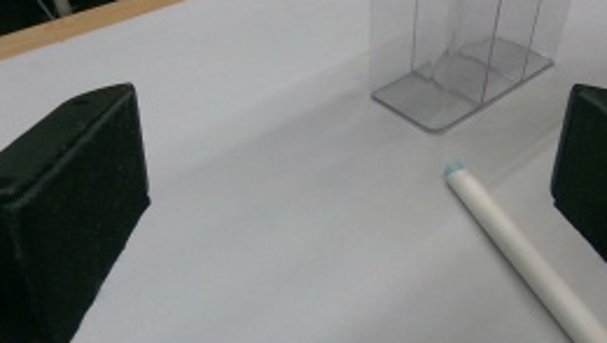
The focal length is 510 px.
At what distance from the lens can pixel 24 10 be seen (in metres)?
1.746

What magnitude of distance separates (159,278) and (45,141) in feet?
0.565

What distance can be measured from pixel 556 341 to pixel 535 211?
0.071m

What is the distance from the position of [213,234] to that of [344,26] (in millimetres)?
232

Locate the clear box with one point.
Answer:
(472, 29)

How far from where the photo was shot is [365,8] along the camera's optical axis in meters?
0.439

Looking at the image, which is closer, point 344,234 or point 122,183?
point 122,183

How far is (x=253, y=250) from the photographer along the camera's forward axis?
0.806 ft

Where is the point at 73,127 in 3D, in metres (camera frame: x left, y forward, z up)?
(0.036, 0.080, 0.007)

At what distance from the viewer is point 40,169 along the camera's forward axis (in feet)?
0.226

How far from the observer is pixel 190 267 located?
0.242 m

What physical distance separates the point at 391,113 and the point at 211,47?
0.167 meters

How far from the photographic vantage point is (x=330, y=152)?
0.972ft

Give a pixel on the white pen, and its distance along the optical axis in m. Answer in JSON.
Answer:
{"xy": [542, 292], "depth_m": 0.207}

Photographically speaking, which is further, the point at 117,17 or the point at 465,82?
the point at 117,17

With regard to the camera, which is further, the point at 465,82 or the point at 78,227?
the point at 465,82

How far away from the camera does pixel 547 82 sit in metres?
0.332

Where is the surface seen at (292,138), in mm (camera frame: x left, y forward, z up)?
(6, 308, 20)

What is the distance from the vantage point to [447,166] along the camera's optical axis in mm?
265
